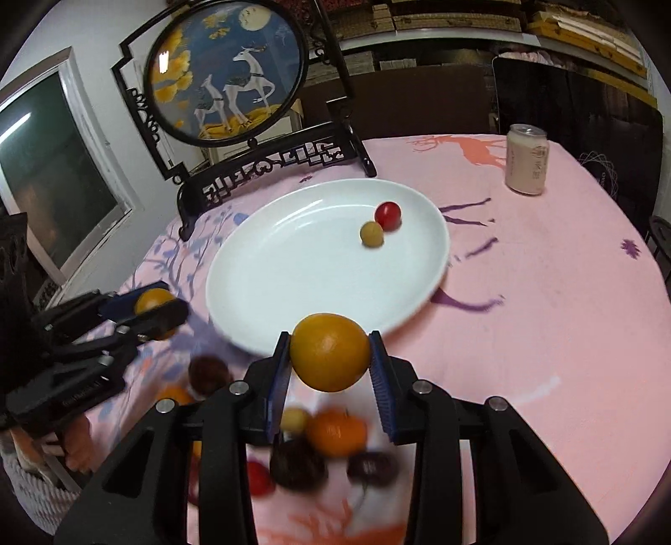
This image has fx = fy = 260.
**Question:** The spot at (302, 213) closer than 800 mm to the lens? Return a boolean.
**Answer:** True

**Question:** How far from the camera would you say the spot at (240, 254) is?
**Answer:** The camera depth at the spot at (240, 254) is 308 mm.

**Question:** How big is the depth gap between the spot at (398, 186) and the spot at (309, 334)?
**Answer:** The difference in camera distance, the spot at (398, 186) minus the spot at (309, 334), is 186 mm.

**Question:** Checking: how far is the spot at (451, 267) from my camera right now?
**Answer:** The distance between the lens and the spot at (451, 267) is 228 mm.

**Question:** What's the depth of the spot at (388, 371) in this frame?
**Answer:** In camera coordinates, the spot at (388, 371) has a depth of 85 mm.

